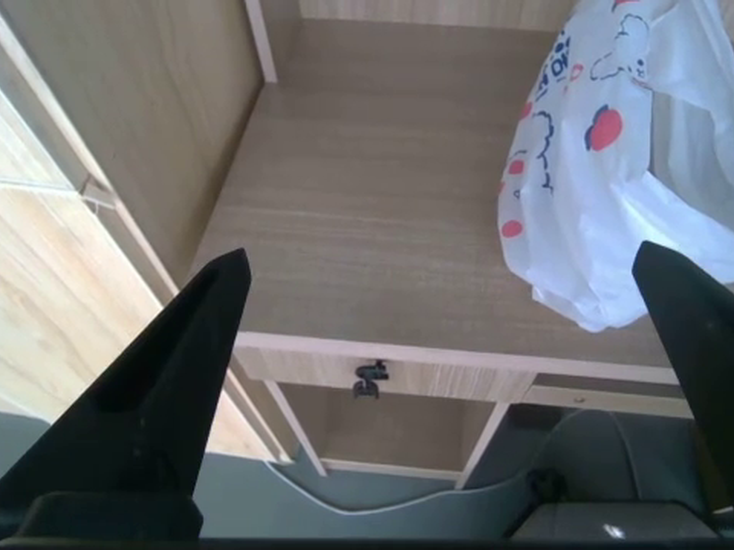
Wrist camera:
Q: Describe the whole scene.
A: The view looks down on a wood-grain surface in a piece of furniture, with a white plastic bag with red and dark blue prints standing on its right side. Below the surface's front edge are a small black fitting, an open compartment and a pale cable running across a grey floor. Two black gripper fingers come in from the left and right.
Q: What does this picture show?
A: A gripper's two black fingers reach over a wooden surface with a white printed plastic bag on the right.
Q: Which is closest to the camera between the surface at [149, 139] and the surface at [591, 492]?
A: The surface at [149, 139].
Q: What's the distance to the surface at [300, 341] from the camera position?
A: 42.2 cm.
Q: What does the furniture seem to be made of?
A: It seems to be made of wood or wood-effect board.
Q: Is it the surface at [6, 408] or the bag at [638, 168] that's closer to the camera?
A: The bag at [638, 168].
